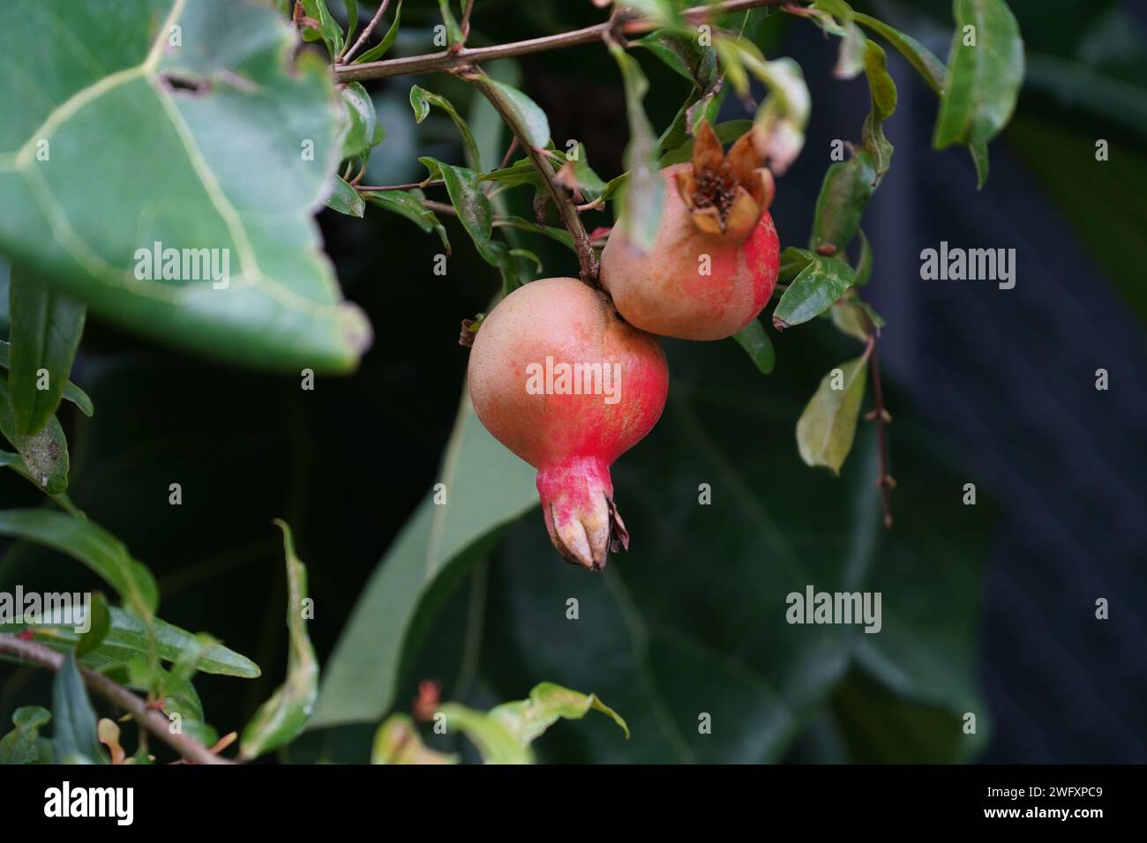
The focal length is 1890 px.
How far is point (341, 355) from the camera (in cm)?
37.6
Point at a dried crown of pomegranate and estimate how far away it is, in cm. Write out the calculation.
Pixel: (725, 183)
Edge pixels: (707, 122), (735, 235)
Size in pixels = √((735 - 707)² + (235 - 122)²) = 116 px
Physical size ≈ 2.9 cm
Depth = focal length × physical size / size in pixels = 1890 × 2.9 / 116 = 47.2 cm
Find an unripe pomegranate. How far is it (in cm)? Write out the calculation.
Pixel: (568, 401)
Edge pixels: (545, 280), (597, 569)
Size in pixels = √((597 - 545)² + (569 - 280)²) = 294 px
Physical size ≈ 7.5 cm
Depth = focal length × physical size / size in pixels = 1890 × 7.5 / 294 = 48.2 cm
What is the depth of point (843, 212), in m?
0.55
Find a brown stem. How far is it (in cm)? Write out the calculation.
Pixel: (545, 174)
Edge pixels: (476, 70), (595, 286)
Size in pixels = √((595 - 476)² + (286 - 70)²) = 247 px
Physical size ≈ 6.3 cm
Depth = focal length × physical size / size in pixels = 1890 × 6.3 / 247 = 48.2 cm
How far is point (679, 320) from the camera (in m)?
0.47
